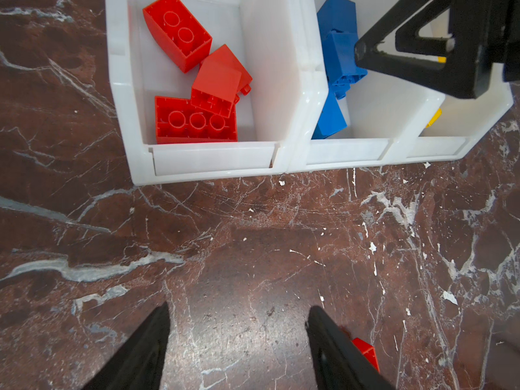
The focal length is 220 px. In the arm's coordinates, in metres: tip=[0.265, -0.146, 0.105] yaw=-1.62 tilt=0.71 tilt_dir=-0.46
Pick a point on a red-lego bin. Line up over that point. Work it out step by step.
Red-lego bin: at (177, 31)
Spot straight below the gripper: (201, 277)
Gap right in the picture ~ -0.028 m
Gap up in the picture ~ 0.188 m
Picture right, in the arm's axes = (cos(yaw), sin(yaw)) = (cos(-1.62), sin(-1.62)) = (-0.049, -0.999)
Picture up, in the arm's axes = (-sin(yaw), cos(yaw)) = (0.999, -0.049)
Move = gap right * picture right + gap up * picture up = -0.028 * (-0.049, -0.999) + 0.188 * (0.999, -0.049) = (0.189, 0.019) m
Goal = tip + move = (0.265, -0.146) + (0.189, 0.019) = (0.454, -0.127) m
Length of the move = sqrt(0.189**2 + 0.019**2) = 0.190 m
Lined up to begin with (within 0.02 m)? 0.190 >= 0.02, so no
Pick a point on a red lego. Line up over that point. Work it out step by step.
Red lego: at (216, 83)
Spot straight below the gripper: (201, 277)
Gap right in the picture ~ 0.000 m
Gap up in the picture ~ 0.138 m
Picture right, in the arm's axes = (cos(yaw), sin(yaw)) = (cos(-1.62), sin(-1.62)) = (-0.049, -0.999)
Picture up, in the arm's axes = (-sin(yaw), cos(yaw)) = (0.999, -0.049)
Move = gap right * picture right + gap up * picture up = 0.000 * (-0.049, -0.999) + 0.138 * (0.999, -0.049) = (0.138, -0.007) m
Goal = tip + move = (0.265, -0.146) + (0.138, -0.007) = (0.403, -0.153) m
Length of the move = sqrt(0.138**2 + (-0.007)**2) = 0.138 m
Lined up to begin with (within 0.02 m)? 0.138 >= 0.02, so no
